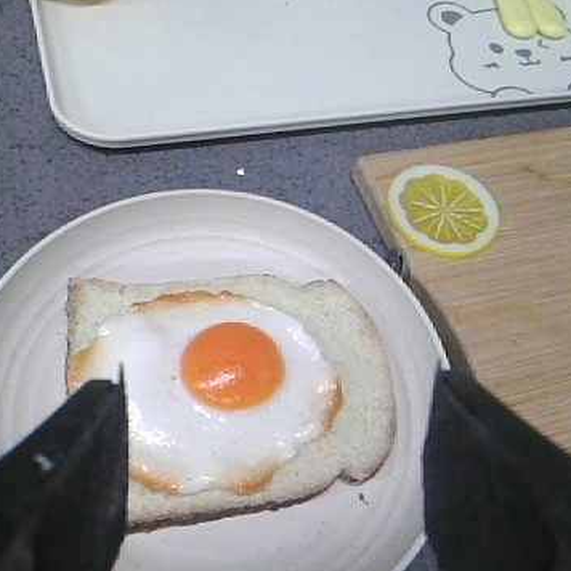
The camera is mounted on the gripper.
Input: Sweeping a ruler's edge top-to-bottom across the picture, which object does it meet first, the bread at column 348, row 453 or the lemon slice at column 441, row 209?
Output: the lemon slice
Input: The arm must reach the lemon slice at column 441, row 209, starting from the bread at column 348, row 453; which direction across the image is that, left or right?
Output: right
Input: Which side of the lemon slice at column 441, row 209, left or right as the camera sees it, would you poke so that it slides closer to the bread at column 348, row 453?
Output: right
Input: If y grows downward from the top of the photo, does the bread at column 348, row 453 have a smaller y than the lemon slice at column 441, row 209?
Output: no
